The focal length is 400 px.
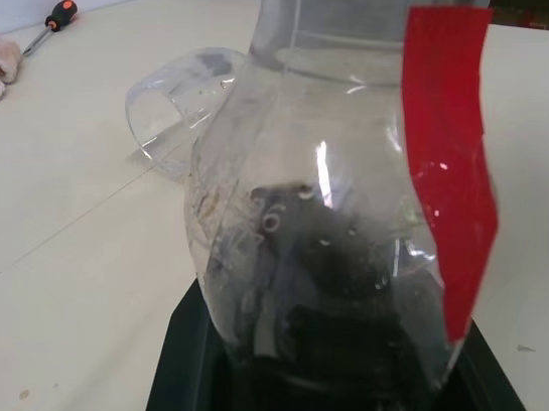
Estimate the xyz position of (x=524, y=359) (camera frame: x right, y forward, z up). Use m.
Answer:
(0.097, 0.156, -0.060)

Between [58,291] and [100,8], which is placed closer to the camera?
[58,291]

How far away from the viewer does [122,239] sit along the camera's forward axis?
0.211 metres

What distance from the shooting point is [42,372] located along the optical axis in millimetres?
153

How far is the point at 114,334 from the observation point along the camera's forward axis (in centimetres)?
16.5

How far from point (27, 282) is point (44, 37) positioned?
1.443ft

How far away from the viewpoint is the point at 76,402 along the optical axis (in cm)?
14.4

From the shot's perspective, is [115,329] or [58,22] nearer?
[115,329]

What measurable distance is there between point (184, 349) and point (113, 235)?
167 mm

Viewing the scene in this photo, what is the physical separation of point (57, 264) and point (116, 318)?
51 millimetres

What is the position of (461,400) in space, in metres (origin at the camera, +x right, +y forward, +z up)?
(0.029, 0.063, -0.031)

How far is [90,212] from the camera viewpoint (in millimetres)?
229

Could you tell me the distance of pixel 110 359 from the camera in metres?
0.157

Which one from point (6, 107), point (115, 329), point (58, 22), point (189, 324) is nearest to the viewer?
point (189, 324)

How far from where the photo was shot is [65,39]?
493mm

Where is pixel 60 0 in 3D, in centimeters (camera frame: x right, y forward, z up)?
(-30.6, 55.5, 29.4)

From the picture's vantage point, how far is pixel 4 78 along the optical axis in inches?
14.77

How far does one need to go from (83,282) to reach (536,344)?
0.650 ft

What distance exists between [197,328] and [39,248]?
0.178m

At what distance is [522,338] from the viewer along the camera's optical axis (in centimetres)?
16.3

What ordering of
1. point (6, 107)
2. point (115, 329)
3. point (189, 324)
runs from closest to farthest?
point (189, 324) → point (115, 329) → point (6, 107)

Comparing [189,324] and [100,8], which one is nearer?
[189,324]
